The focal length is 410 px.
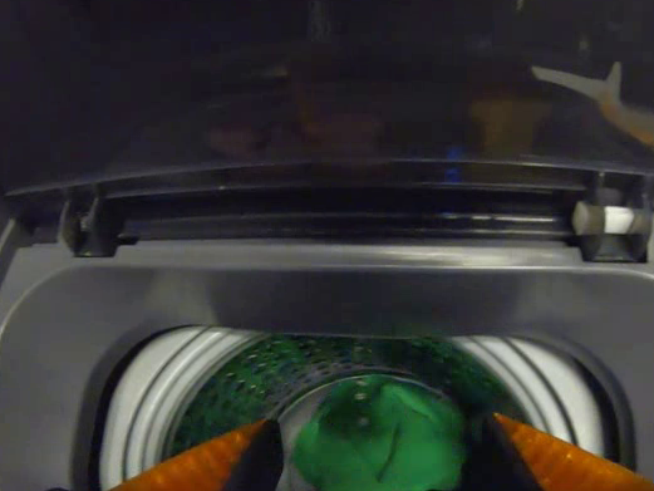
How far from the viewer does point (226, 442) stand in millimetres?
130

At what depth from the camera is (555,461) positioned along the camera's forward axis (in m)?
0.10

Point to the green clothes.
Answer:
[378, 467]

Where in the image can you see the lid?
(321, 53)

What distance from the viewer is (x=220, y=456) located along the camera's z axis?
11.8 centimetres

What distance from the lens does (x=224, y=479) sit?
0.334 ft
